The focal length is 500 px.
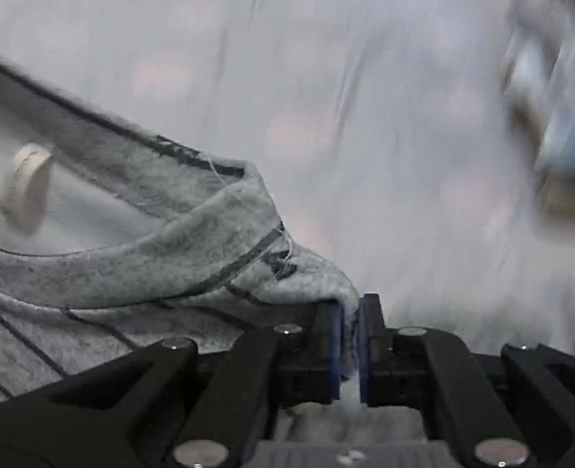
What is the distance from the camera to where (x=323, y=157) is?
473mm

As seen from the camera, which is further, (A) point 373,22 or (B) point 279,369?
(A) point 373,22

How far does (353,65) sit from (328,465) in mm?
570

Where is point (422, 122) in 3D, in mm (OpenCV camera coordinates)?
(141, -116, 515)

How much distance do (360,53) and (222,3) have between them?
0.723ft

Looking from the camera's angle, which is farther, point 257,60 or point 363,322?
point 257,60

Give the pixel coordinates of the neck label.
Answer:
[25,189]

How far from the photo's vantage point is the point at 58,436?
2.37 inches

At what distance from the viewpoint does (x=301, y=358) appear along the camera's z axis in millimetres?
93

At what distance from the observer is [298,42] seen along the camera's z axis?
60.1 cm

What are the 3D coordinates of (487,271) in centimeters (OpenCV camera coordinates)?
(16.3, 3.3, 39.8)

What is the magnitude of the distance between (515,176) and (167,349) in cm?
46.3

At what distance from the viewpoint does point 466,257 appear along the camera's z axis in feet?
1.33

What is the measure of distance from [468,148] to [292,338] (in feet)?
1.47

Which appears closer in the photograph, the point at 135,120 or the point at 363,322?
the point at 363,322

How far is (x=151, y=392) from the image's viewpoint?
0.07 metres

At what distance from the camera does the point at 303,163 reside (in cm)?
46.6

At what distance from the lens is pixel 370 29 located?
2.088ft
